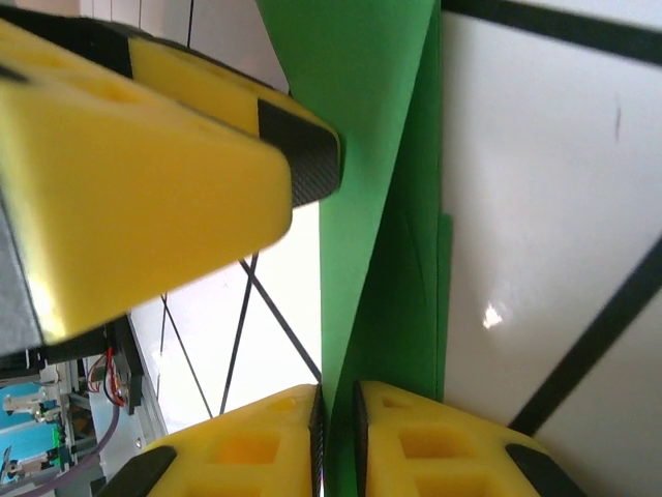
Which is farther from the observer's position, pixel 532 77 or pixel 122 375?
pixel 122 375

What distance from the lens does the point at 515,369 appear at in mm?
71

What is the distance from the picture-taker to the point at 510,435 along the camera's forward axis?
0.212 ft

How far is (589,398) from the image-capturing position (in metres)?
0.062

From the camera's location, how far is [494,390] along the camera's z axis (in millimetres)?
75

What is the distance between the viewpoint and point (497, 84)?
0.226 ft

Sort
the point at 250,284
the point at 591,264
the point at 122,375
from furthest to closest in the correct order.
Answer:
1. the point at 122,375
2. the point at 250,284
3. the point at 591,264

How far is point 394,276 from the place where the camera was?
9.0cm

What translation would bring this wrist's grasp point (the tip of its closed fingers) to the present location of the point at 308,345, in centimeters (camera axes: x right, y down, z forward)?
(-0.9, -0.6, 3.4)

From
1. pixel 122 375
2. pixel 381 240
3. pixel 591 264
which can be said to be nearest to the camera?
pixel 591 264

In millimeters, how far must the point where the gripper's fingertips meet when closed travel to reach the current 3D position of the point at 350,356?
12

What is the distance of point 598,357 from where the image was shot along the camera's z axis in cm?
6.0

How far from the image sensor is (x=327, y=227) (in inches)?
4.21

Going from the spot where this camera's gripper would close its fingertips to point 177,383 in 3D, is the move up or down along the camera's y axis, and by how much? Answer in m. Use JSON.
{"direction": "down", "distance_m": 0.050}

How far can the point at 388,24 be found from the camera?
8.3cm

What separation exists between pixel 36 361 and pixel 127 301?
412mm

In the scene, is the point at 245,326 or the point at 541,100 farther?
the point at 245,326

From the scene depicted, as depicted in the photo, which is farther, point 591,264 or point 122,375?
point 122,375

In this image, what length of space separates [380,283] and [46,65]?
0.238 feet

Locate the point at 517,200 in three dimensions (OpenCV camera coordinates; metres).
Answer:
(0.031, -0.009, 0.068)

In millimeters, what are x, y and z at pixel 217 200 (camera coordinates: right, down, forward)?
(-17, -8, 60)

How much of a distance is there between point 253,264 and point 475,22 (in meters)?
0.109

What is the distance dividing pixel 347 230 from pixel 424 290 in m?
0.025

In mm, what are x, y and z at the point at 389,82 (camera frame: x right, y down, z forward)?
(12, -35, 84)

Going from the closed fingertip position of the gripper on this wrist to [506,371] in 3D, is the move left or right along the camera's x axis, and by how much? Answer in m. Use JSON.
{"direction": "right", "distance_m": 0.029}

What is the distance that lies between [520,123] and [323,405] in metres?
0.076

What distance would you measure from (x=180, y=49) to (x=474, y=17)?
8.2 centimetres
